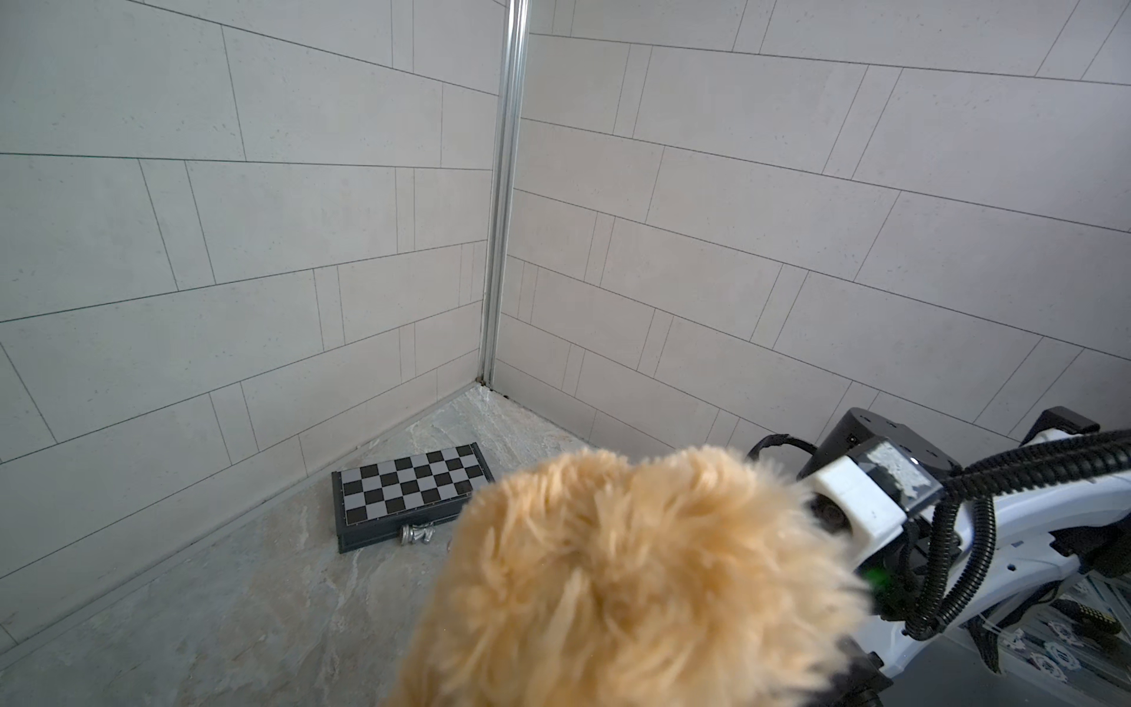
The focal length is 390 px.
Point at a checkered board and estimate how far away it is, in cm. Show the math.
Location: (414, 489)
Opposite edges: (403, 457), (418, 524)
Size in pixels = √((418 - 403)² + (524 - 457)²) = 69 px
True size ≈ 12.1 cm
Depth = focal length · true size / size in pixels = 390 · 12.1 / 69 = 68.4 cm
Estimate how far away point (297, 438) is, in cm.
66.8
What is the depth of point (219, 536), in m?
0.57
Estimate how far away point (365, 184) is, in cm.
60.2
